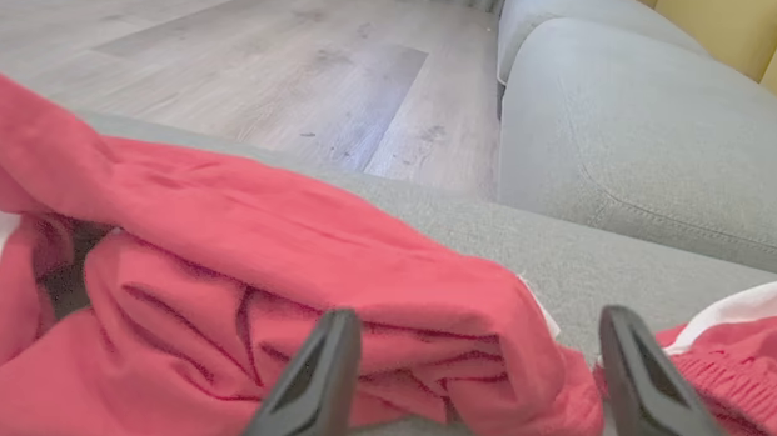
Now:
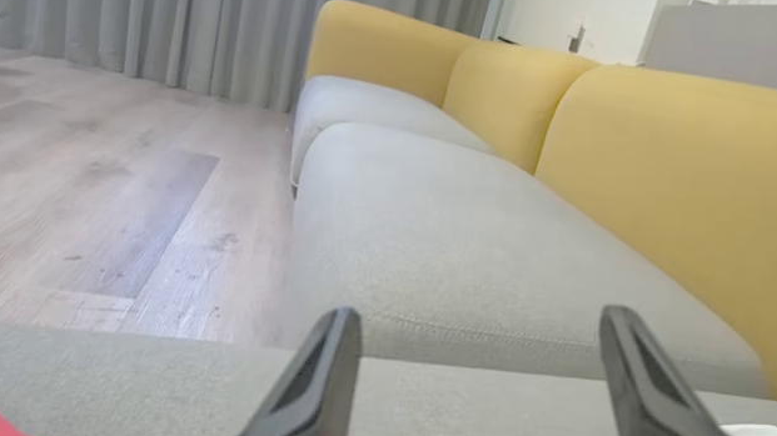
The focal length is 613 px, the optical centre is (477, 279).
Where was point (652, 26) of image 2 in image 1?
out of view
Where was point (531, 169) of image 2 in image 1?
[757, 76]
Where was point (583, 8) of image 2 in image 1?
out of view
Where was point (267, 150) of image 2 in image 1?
[471, 49]
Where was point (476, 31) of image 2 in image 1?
out of view
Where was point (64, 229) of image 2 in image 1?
[298, 108]
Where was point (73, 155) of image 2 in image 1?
[302, 42]
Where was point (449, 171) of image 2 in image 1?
[676, 72]
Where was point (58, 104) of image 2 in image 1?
out of view
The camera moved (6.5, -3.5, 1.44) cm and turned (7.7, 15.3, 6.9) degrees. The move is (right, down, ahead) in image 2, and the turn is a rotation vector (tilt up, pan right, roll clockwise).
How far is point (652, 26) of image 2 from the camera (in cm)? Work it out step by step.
Match in image 1: out of view, so can't triangulate
Depth ≈ 187.2 cm
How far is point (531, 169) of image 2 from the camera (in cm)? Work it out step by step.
Match in image 1: (757, 76)
Lens distortion: small
Corrected for the turn = (757, 76) rotated by (-7.7, -15.3, -6.9) degrees = (553, 156)
Shift in x = 553 - 531 = 22 px
Pixels from centre = 553 - 477 = 76 px
Depth = (focal length × move right - pixels from centre × move ahead) / shift = (613 × 6.5 - 76 × 1.44) / 22 = (3984.5 - 109.44) / 22 = 3875.06 / 22 = 176.1 cm
